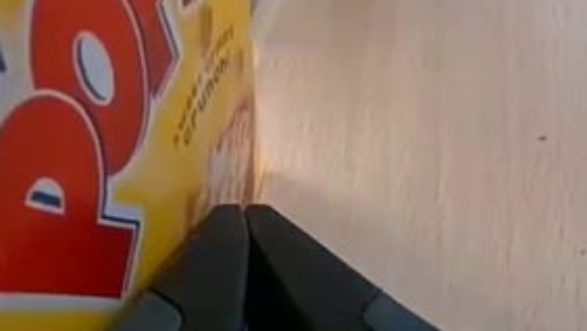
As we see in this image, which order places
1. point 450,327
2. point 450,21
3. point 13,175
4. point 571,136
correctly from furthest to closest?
point 450,21
point 571,136
point 450,327
point 13,175

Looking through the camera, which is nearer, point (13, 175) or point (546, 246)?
point (13, 175)

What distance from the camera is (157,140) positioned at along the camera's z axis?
0.093 metres

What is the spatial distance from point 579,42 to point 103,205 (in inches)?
5.07

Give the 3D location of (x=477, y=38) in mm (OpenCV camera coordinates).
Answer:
(44, -31, 170)

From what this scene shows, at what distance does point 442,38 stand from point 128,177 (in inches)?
4.16

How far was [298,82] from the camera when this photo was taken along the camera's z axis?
0.163 m

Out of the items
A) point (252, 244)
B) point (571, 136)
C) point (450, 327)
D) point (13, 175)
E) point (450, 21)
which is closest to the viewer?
point (13, 175)

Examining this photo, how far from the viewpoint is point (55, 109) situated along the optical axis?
0.238 ft

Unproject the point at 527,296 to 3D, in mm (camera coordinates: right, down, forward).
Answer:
(42, 23, 132)

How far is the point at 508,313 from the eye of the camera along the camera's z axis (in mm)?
130

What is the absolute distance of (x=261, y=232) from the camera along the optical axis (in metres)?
0.094

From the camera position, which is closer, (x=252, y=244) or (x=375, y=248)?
(x=252, y=244)

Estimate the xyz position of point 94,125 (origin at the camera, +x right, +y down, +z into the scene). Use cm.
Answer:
(-2.4, -0.5, 7.9)

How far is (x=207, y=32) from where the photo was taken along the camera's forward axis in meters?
0.104

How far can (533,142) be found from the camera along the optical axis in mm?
152

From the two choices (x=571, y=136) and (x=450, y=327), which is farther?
(x=571, y=136)

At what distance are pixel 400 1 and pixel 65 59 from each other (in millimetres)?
122

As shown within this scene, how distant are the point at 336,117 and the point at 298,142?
0.011 m

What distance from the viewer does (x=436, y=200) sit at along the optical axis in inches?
5.66

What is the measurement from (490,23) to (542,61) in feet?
0.052

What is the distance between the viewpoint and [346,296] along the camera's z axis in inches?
3.00

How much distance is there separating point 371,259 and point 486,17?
0.074m
